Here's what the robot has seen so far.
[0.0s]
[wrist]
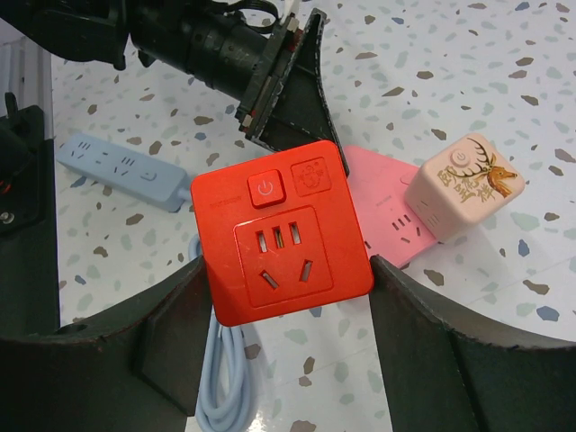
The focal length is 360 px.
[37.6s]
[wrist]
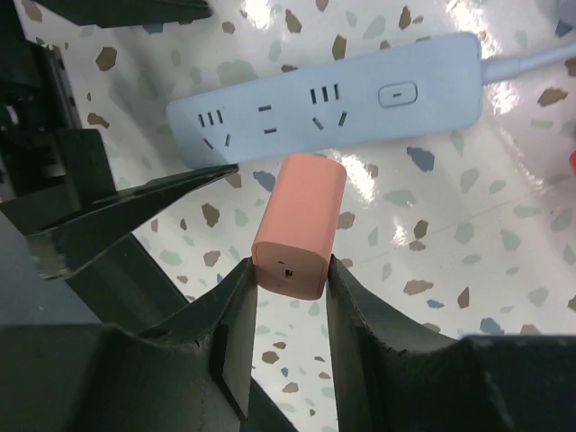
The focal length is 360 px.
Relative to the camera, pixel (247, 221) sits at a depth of 27 centimetres.
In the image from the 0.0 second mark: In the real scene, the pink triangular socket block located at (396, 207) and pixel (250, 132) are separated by 14 centimetres, point to point.
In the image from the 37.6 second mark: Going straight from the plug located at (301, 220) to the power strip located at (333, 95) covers 9 centimetres.
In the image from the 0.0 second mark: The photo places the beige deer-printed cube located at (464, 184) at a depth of 24 centimetres.
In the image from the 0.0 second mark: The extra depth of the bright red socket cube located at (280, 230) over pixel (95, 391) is 7 centimetres.
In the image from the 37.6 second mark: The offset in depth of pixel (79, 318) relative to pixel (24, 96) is 20 centimetres.
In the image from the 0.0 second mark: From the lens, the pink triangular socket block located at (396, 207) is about 30 centimetres away.
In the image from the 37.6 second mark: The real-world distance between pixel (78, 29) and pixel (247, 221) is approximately 17 centimetres.
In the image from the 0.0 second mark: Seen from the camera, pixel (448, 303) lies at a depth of 9 centimetres.
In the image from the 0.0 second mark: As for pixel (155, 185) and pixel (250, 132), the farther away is pixel (155, 185).
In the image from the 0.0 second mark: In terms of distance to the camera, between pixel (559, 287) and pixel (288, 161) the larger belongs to pixel (559, 287).
